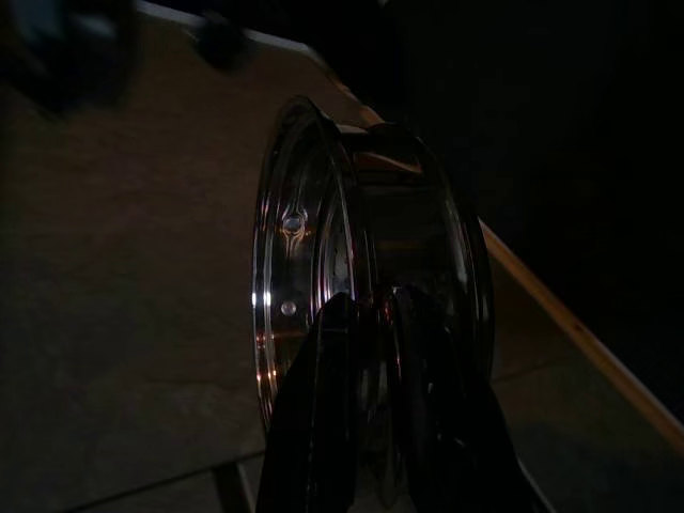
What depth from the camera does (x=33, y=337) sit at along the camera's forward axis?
0.347 m

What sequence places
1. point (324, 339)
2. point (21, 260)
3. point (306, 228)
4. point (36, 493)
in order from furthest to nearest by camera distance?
point (21, 260), point (36, 493), point (306, 228), point (324, 339)

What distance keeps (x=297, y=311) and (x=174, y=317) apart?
23.4cm

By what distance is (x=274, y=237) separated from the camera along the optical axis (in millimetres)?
227

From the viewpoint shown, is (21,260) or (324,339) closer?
(324,339)

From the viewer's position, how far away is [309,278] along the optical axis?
22.2 centimetres

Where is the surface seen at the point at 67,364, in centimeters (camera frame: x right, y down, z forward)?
(-22.4, 9.1, 34.0)

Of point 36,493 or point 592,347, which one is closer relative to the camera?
point 36,493

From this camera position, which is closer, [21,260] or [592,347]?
[21,260]

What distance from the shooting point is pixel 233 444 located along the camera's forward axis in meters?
0.343

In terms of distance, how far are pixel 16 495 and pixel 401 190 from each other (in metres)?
0.318

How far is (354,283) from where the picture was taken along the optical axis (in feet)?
0.347

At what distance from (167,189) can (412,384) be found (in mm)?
549

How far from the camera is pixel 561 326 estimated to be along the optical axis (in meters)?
0.640

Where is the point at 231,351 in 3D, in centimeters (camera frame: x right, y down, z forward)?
(-10.9, 9.4, 40.7)

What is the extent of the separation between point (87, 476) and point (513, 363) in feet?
1.574

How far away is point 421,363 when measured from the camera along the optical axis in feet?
0.248

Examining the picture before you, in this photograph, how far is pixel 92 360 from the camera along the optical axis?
0.349 m

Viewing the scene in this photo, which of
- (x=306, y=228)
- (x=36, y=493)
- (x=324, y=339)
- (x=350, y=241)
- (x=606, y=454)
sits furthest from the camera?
(x=606, y=454)

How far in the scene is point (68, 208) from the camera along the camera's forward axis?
0.472 meters

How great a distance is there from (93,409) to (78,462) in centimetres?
3.9

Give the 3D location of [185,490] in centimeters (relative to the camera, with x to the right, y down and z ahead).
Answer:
(-11.6, 17.2, 30.5)

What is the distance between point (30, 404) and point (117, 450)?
7.2cm
